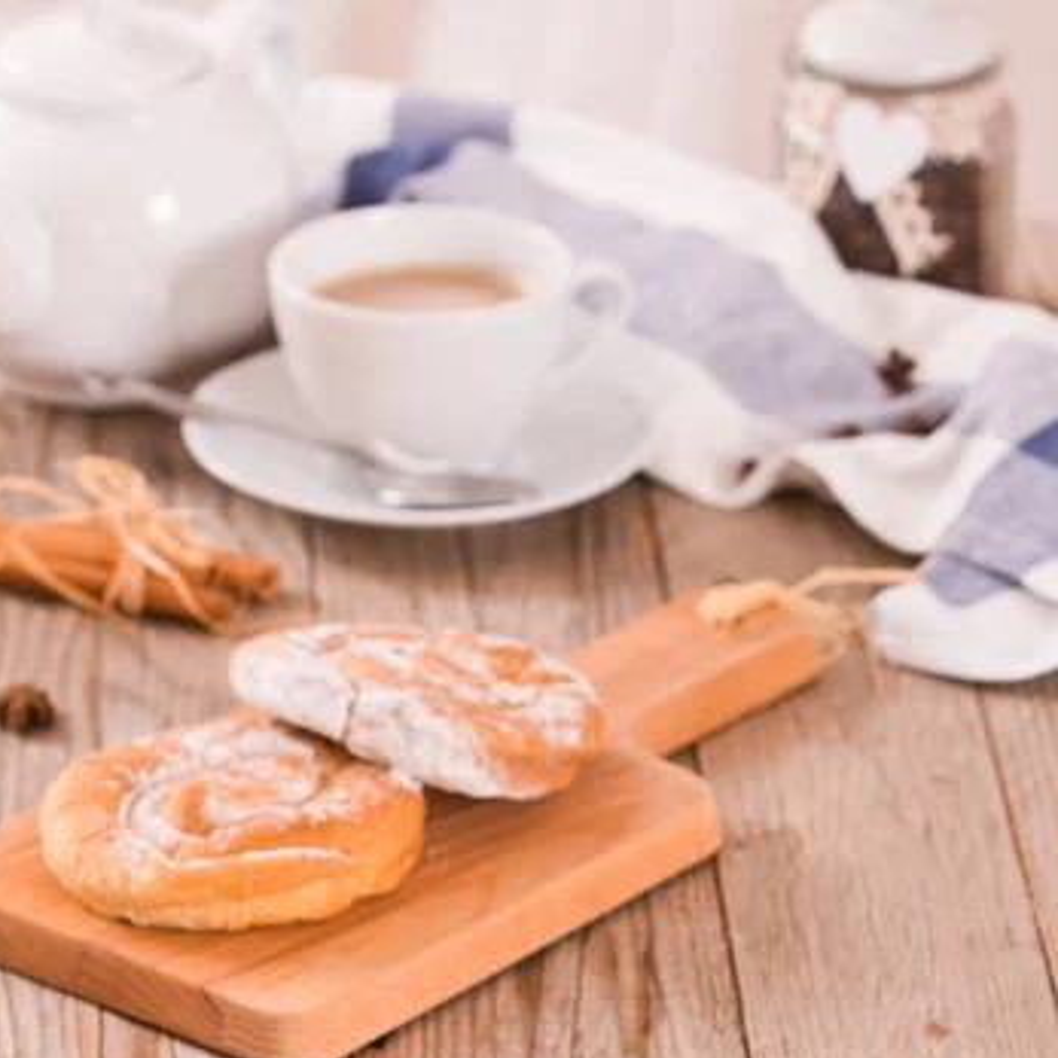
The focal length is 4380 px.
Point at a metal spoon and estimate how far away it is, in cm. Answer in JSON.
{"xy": [361, 461], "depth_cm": 150.9}
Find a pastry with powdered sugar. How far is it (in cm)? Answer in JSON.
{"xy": [431, 702], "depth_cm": 125.5}
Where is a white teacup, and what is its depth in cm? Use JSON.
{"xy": [437, 346], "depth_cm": 144.1}
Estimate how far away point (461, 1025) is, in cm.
121.1
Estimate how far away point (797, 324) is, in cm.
156.6
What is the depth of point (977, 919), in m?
1.269
